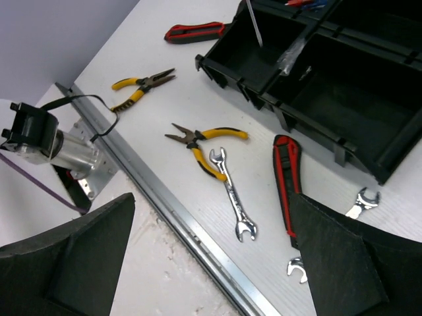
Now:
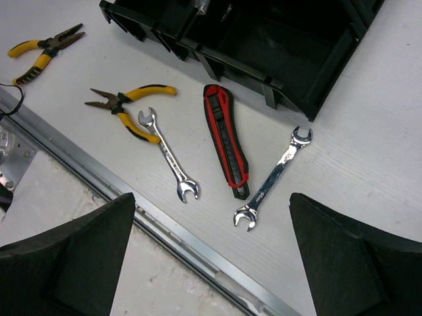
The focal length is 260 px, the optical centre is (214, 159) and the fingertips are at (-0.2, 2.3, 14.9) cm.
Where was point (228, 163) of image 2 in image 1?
[289, 212]
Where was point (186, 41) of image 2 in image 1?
[267, 97]
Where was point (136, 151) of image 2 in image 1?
[202, 184]
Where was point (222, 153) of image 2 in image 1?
[285, 200]
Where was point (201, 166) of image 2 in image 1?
[262, 209]
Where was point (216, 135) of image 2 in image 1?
[281, 183]
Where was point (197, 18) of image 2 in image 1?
[279, 78]
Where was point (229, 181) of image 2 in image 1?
[288, 229]
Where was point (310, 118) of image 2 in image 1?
[380, 181]
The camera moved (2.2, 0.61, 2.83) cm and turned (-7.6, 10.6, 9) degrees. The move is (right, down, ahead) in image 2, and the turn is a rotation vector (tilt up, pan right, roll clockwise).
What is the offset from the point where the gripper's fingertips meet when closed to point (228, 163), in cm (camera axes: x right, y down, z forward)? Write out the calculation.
Same point in image 1: (289, 212)
Lens distortion: small
Without the rotation = (289, 212) rotated by (7.6, -10.6, -9) degrees = (243, 168)
Parallax in x = 243 - 228 = 15 px
Pixels from centre = 243 - 214 = 29 px
Depth = (focal length * move right - pixels from centre * move ahead) / parallax = (260 * 2.2 - 29 * 2.83) / 15 = (572 - 82.07) / 15 = 489.93 / 15 = 32.7 cm
Right of the camera = (x - centre x) * depth / focal length = (228 - 214) * 32.7 / 260 = 1.8 cm
Down from the camera = (y - centre y) * depth / focal length = (163 - 159) * 32.7 / 260 = 0.5 cm
From the fingertips = (right, down, depth) - fingertips = (1.8, 0.5, 32.7) - (-0.2, 2.3, 14.9) = (2.0, -1.8, 17.8) cm
Between the fingers? no
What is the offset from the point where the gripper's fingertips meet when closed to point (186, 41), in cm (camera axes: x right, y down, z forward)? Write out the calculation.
Same point in image 1: (267, 97)
Lens distortion: small
Without the rotation = (267, 97) rotated by (7.6, -10.6, -9) degrees = (206, 57)
Parallax in x = 206 - 186 = 20 px
Pixels from centre = 206 - 214 = -8 px
Depth = (focal length * move right - pixels from centre * move ahead) / parallax = (260 * 2.2 - (-8) * 2.83) / 20 = (572 - (-22.64)) / 20 = 594.64 / 20 = 29.7 cm
Right of the camera = (x - centre x) * depth / focal length = (186 - 214) * 29.7 / 260 = -3.2 cm
Down from the camera = (y - centre y) * depth / focal length = (41 - 159) * 29.7 / 260 = -13.5 cm
From the fingertips = (right, down, depth) - fingertips = (-3.2, -13.5, 29.7) - (-0.2, 2.3, 14.9) = (-3.0, -15.8, 14.8) cm
Between the fingers? no
